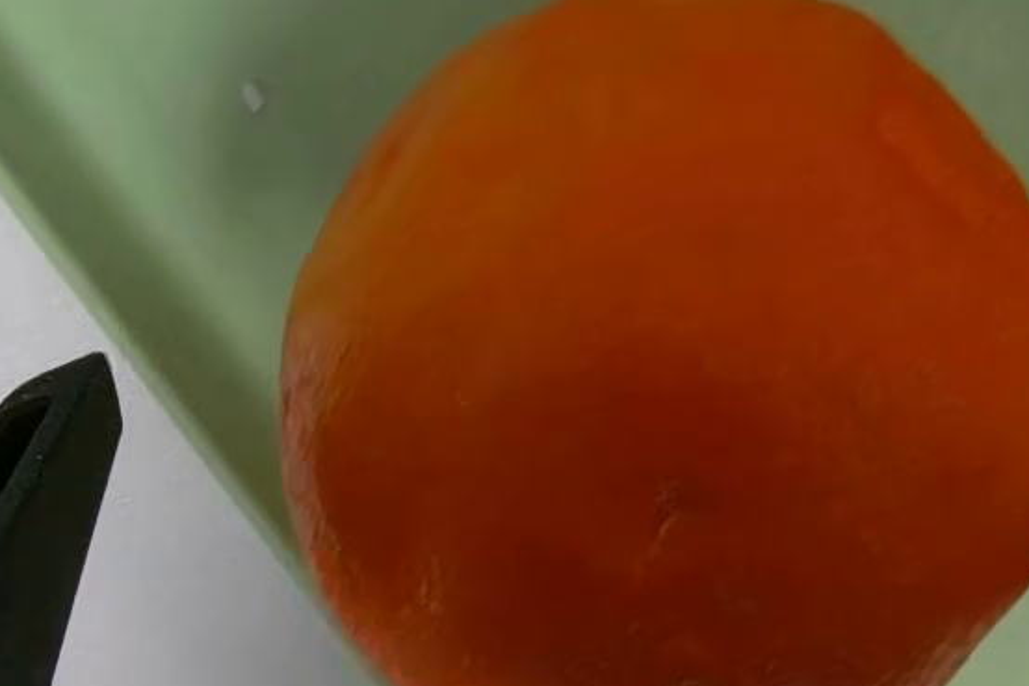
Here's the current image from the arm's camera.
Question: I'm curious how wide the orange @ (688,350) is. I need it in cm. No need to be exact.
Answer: 7 cm

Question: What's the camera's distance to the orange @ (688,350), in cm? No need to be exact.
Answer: 8 cm

